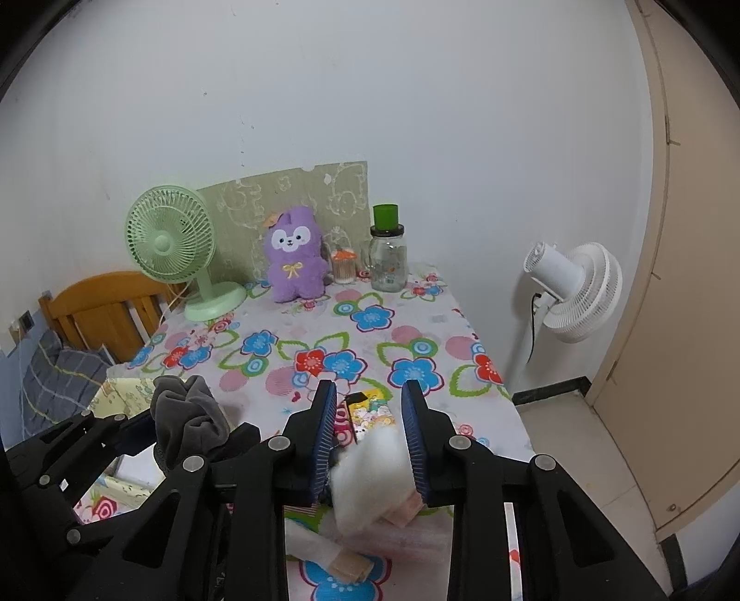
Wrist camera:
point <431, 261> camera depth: 29.5 inches
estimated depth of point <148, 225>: 16.3 inches
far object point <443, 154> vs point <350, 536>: point <443, 154>
